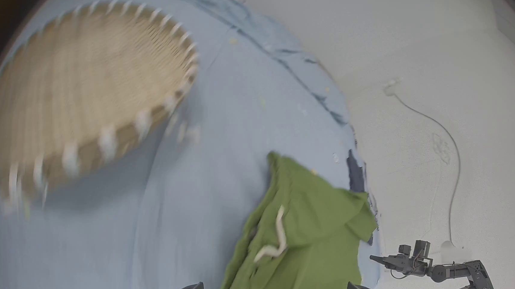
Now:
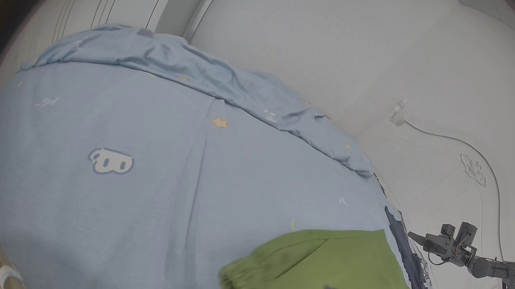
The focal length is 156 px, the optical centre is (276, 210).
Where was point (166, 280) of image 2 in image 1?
[198, 75]
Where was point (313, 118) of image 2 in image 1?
[303, 59]
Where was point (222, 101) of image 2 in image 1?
[236, 29]
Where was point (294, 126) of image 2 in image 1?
[284, 58]
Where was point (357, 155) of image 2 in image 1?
[335, 100]
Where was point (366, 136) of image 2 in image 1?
[357, 98]
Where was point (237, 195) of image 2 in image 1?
[234, 68]
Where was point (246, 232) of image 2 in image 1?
[234, 80]
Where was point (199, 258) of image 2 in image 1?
[212, 76]
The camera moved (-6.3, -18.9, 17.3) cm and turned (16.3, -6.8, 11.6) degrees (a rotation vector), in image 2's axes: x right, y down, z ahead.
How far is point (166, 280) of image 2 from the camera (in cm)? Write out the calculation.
Match in image 1: (198, 75)
Lens distortion: too large to triangulate
Depth by eye ≈ 9.4 cm
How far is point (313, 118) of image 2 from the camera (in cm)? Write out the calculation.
Match in image 1: (303, 59)
Lens distortion: too large to triangulate
Depth by eye ≈ 49.3 cm
